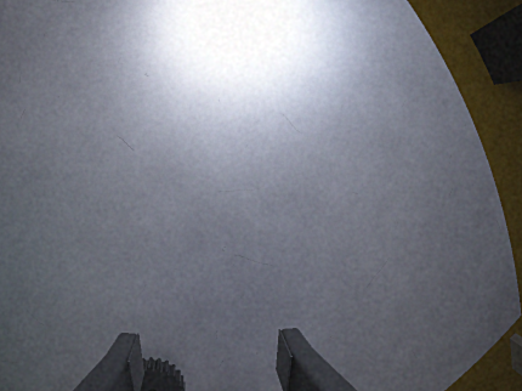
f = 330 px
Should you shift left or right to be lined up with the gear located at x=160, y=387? left
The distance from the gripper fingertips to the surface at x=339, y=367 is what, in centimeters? 18.0
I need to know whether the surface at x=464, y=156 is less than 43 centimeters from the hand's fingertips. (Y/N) Y
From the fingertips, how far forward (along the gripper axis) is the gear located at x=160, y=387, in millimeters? 84
